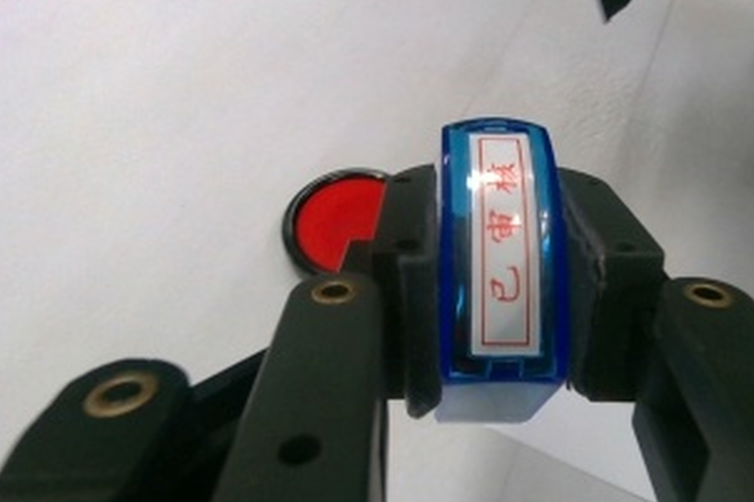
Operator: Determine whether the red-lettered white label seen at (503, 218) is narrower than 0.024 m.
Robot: yes
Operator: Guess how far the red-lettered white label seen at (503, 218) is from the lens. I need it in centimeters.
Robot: 9.9
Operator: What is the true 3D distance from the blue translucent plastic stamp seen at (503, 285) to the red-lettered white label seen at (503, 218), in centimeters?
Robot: 1.3
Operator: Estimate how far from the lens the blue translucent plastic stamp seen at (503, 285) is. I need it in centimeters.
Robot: 9.5
